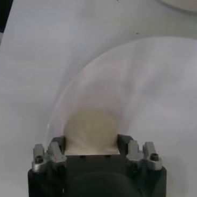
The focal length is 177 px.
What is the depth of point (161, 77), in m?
0.239
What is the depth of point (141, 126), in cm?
24.6
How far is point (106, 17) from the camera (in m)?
0.265
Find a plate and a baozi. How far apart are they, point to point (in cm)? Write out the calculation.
Plate: at (172, 101), depth ≈ 24.2 cm
Baozi: at (91, 128), depth ≈ 22.4 cm
Gap across the image ≈ 11.7 cm
Depth gap = 24.2 - 22.4 = 1.8 cm
Straight-line distance = √(gap across the image² + depth gap²) = √(11.7² + 1.8²) = 11.8 cm
